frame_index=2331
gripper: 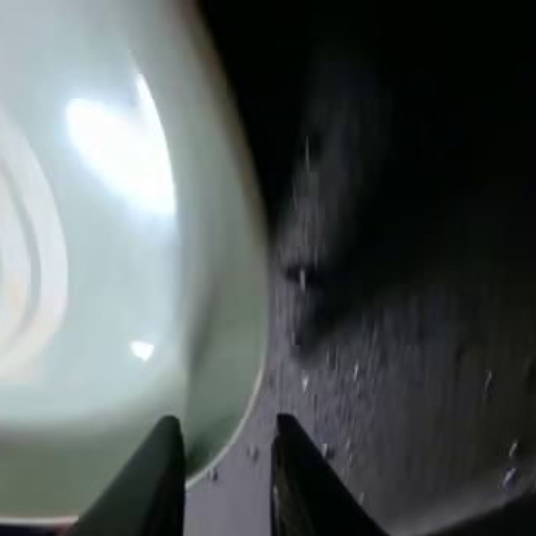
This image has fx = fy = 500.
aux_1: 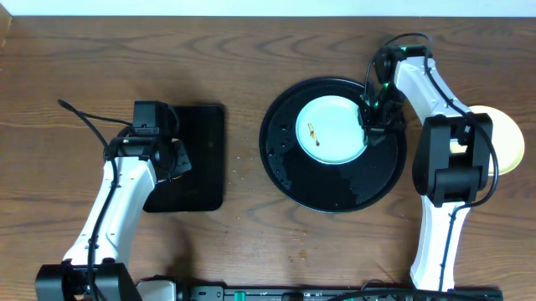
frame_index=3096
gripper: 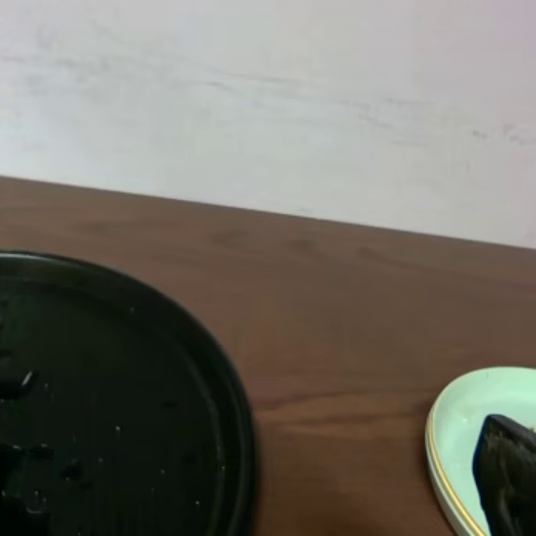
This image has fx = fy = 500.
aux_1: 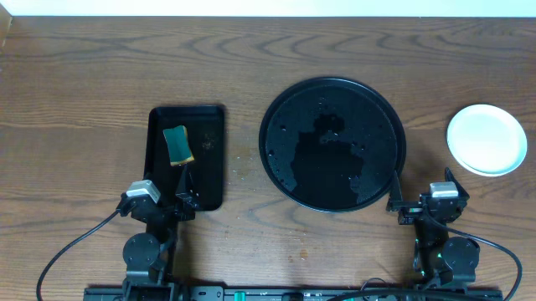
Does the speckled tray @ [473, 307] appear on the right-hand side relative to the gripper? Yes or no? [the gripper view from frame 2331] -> Yes.
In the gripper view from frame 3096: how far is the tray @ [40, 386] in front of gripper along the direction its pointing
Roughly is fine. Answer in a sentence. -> It's 19 cm.
